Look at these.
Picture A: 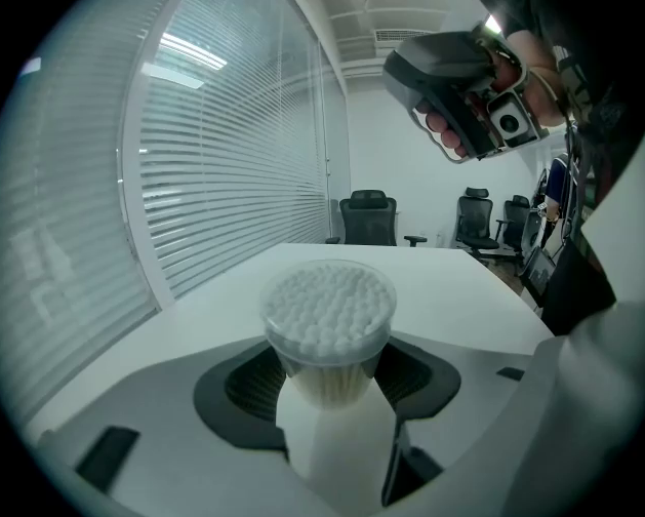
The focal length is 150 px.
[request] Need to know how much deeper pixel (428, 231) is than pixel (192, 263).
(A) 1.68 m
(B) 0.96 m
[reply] A
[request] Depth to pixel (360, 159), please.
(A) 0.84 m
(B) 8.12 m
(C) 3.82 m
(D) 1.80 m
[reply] D
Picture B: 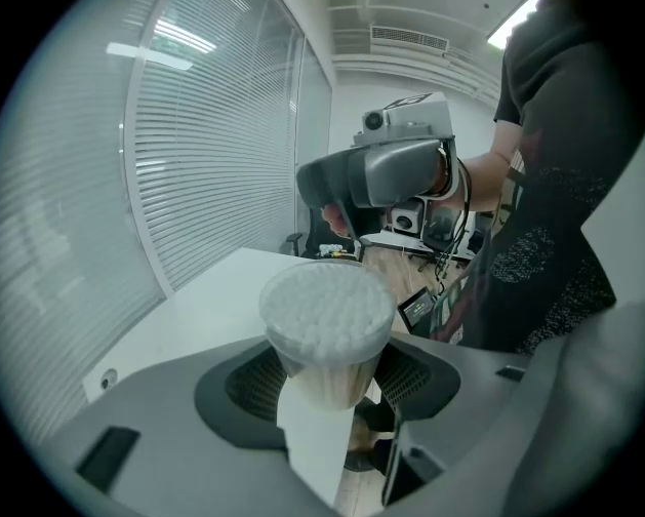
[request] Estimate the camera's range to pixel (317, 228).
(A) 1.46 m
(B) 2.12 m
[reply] A
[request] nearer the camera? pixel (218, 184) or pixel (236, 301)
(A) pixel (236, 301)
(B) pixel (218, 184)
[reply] A
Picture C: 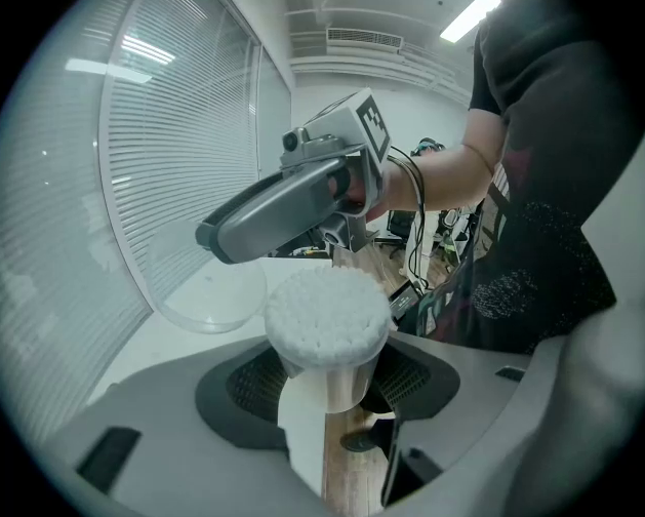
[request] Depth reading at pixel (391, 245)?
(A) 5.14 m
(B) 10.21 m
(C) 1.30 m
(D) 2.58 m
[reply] D
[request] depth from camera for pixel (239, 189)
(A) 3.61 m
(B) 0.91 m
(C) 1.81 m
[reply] B
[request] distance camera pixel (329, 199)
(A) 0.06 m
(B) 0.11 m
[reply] B
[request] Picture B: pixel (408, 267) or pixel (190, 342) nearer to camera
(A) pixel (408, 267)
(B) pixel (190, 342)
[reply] B
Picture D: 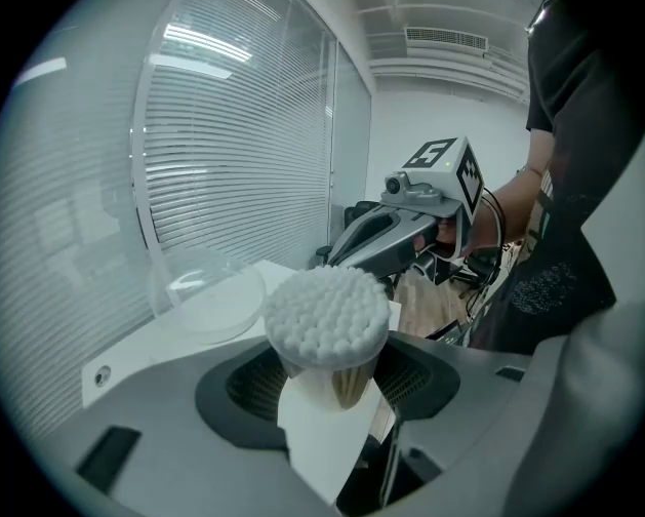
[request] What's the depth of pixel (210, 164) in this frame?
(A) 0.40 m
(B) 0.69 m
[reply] A
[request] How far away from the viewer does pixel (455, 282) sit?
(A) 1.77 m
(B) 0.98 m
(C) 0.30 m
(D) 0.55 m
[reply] A
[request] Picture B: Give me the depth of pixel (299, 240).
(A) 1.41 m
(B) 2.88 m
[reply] A
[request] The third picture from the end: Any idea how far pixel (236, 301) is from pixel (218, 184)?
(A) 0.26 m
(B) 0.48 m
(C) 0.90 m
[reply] B
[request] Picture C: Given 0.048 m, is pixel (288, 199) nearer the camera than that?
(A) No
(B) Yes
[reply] A
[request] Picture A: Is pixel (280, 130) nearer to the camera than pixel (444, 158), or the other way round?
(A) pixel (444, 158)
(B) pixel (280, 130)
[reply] B
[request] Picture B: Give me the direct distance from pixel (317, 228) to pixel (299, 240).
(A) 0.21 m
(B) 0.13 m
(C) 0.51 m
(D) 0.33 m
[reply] A
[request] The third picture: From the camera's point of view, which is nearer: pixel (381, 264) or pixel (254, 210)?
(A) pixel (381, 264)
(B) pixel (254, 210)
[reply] B
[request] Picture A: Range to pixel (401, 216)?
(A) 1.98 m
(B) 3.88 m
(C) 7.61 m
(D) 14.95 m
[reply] A
